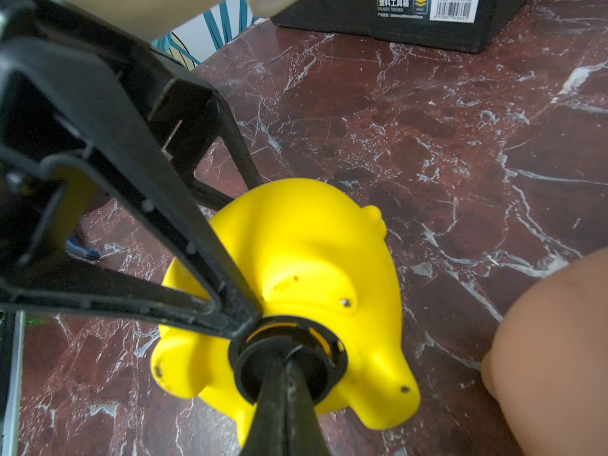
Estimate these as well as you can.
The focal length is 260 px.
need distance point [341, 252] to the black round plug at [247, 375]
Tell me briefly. ~2.1 in
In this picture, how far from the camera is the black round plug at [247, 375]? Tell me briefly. Close to 3.6 in.
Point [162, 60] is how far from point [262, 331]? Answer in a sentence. I'd say 4.4 in.
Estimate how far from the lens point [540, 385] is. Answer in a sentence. The camera is 3.6 in from point [540, 385].
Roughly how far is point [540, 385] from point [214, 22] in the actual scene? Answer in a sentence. That's roughly 25.0 in.
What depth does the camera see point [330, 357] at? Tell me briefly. Maybe 3.7 in.
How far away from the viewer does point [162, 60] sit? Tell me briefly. 4.1 in.
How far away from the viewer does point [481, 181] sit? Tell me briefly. About 8.2 in from the camera.
